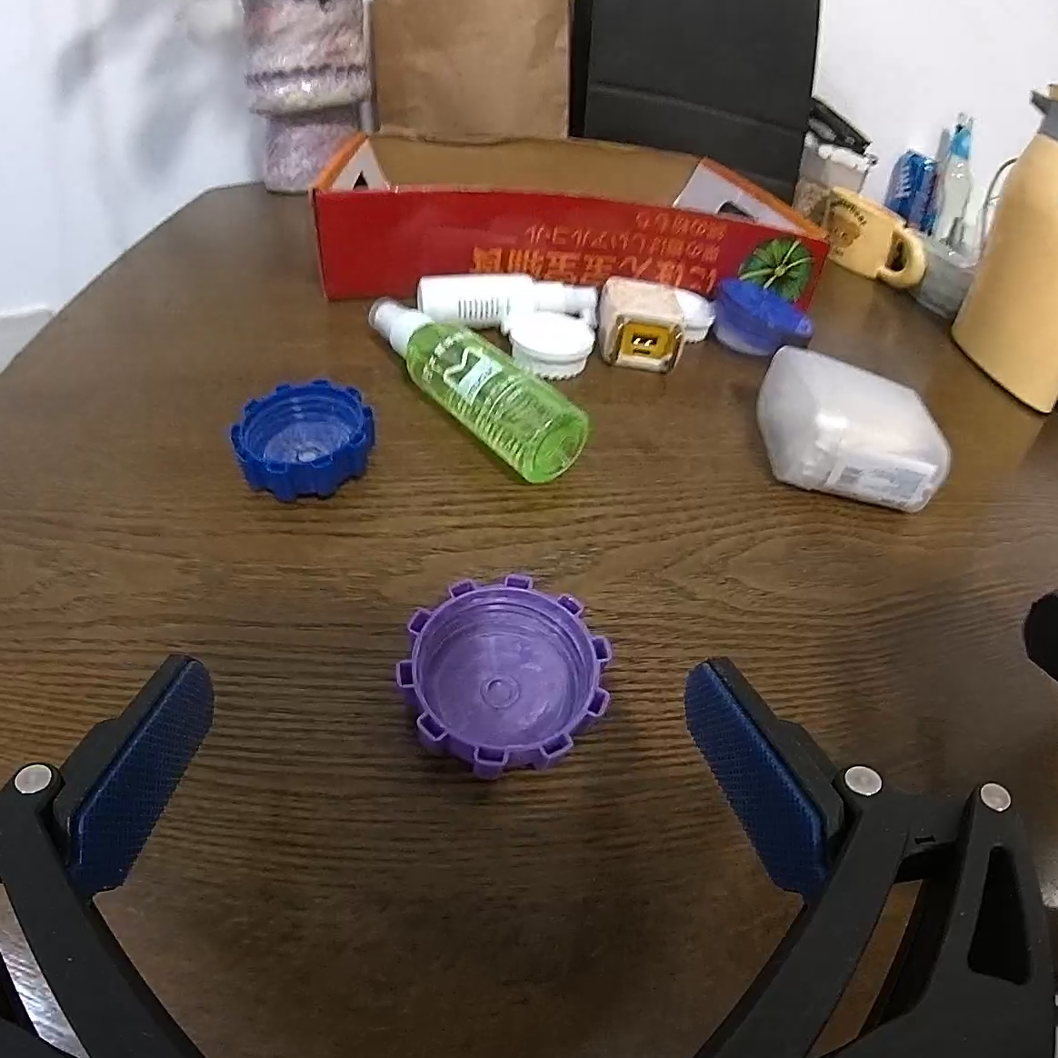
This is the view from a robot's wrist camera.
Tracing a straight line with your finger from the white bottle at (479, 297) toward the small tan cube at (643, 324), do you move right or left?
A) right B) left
A)
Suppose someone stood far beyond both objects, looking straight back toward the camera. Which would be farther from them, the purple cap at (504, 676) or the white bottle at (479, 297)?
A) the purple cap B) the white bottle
A)
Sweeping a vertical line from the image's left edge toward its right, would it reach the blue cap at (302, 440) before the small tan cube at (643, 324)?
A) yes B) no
A)
